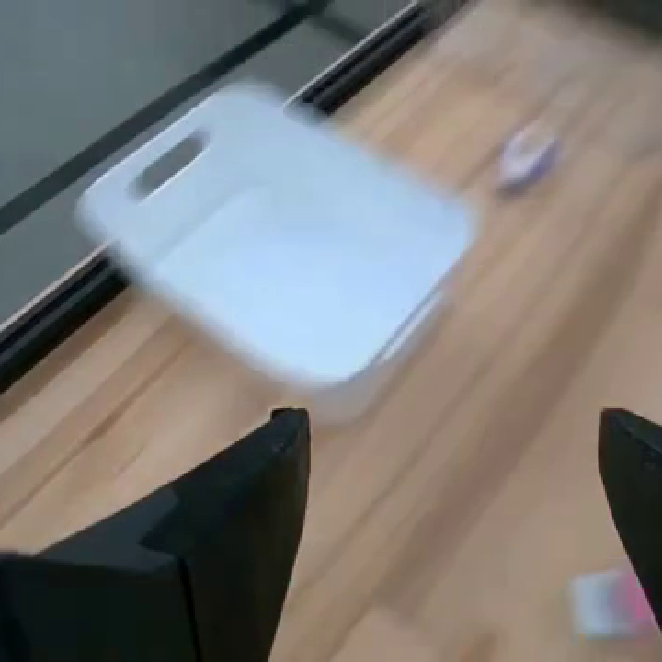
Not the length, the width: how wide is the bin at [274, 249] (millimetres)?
141 millimetres wide.
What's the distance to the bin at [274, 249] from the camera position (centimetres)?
I'd estimate 41.3 centimetres.
